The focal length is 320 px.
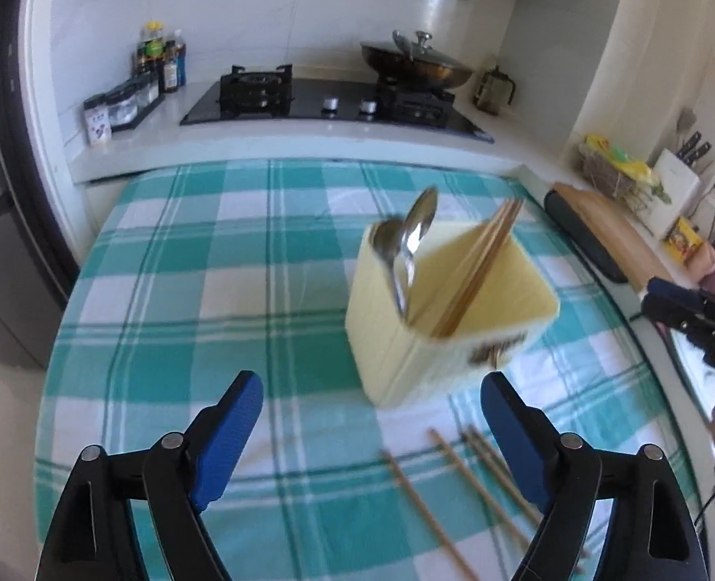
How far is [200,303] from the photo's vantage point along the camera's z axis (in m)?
0.333

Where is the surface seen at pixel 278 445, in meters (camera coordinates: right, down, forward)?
(-0.071, 0.136, 0.251)

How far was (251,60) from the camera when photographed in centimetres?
80.9

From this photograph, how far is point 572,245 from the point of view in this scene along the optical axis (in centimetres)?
53.6

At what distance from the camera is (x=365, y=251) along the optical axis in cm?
25.7

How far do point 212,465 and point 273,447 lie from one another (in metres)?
0.202

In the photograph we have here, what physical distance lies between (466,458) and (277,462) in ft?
0.579

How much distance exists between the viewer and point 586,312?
1.392 ft

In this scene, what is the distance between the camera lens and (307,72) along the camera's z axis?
89.1 centimetres

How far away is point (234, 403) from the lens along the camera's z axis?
0.308ft

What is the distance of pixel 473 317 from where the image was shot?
0.324 meters

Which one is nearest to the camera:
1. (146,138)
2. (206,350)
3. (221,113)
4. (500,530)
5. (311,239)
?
(500,530)

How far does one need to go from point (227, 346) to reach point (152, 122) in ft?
1.972

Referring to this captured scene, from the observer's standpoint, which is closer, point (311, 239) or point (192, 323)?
point (192, 323)

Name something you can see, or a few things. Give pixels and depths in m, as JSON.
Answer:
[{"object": "green checked tablecloth", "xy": [192, 283], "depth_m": 0.350}, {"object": "lidded wok", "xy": [413, 64], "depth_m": 0.597}, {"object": "pale yellow utensil holder", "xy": [413, 356], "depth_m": 0.210}, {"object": "hob", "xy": [331, 98], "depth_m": 0.608}]

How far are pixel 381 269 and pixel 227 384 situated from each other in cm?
18.5

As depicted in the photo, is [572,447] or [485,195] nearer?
[572,447]

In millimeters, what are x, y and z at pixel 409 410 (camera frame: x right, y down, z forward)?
(50, 117, 292)
